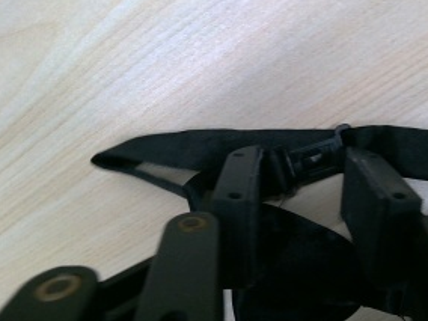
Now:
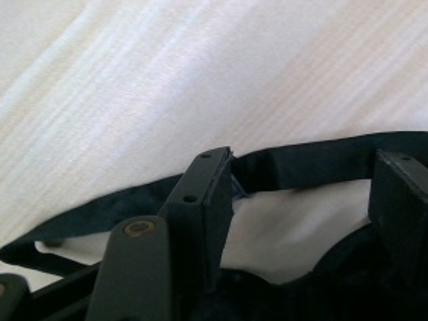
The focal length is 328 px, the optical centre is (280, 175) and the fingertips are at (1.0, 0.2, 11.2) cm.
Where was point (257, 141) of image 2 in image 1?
[375, 110]
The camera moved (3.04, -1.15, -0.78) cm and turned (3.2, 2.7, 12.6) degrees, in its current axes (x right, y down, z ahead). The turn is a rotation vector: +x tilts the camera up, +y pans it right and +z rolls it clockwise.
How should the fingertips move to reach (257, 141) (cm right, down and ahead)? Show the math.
Match in image 1: (375, 110)
Lens distortion: small
Corrected for the turn = (375, 110) rotated by (-3.2, -2.7, -12.6) degrees = (344, 112)
Disparity in x = 344 − 257 = 87 px
Pixels from centre = 344 − 280 = 64 px
Depth = (focal length × move right − pixels from centre × move ahead) ÷ disparity = (328 × 3.04 − 64 × (-0.78)) ÷ 87 = (997.12 − (-49.92)) ÷ 87 = 1047.04 ÷ 87 = 12.0 cm
Right of the camera = (x − centre x) × depth ÷ focal length = (257 − 280) × 12.0 ÷ 328 = -0.8 cm
Down from the camera = (y − centre y) × depth ÷ focal length = (141 − 175) × 12.0 ÷ 328 = -1.2 cm
Offset = (right, down, depth) − fingertips = (-0.8, -1.2, 12.0) − (1.0, 0.2, 11.2) = (-1.8, -1.4, 0.8) cm
Would the fingertips close on that exact spot? maybe
